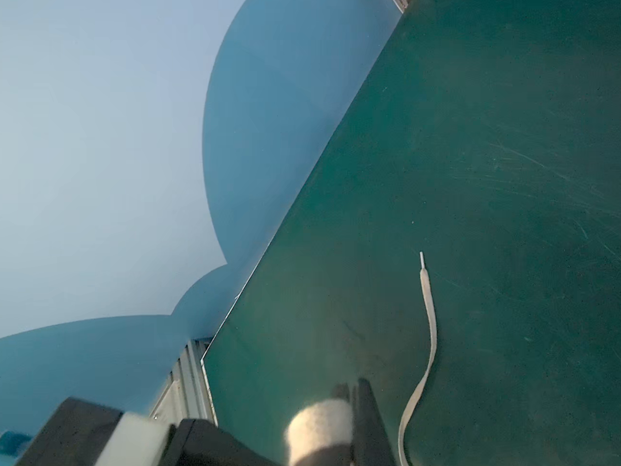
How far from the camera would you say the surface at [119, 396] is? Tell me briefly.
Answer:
67.0 centimeters.
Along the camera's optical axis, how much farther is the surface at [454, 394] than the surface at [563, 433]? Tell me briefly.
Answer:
Looks like 6.1 centimeters.
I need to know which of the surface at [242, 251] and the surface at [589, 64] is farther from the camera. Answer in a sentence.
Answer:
The more distant is the surface at [242, 251].
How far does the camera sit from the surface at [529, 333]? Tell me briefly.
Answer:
Roughly 24.7 centimeters.
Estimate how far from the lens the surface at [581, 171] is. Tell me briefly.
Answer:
Close to 25.0 centimeters.
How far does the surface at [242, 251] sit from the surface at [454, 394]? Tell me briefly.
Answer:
Close to 45.7 centimeters.
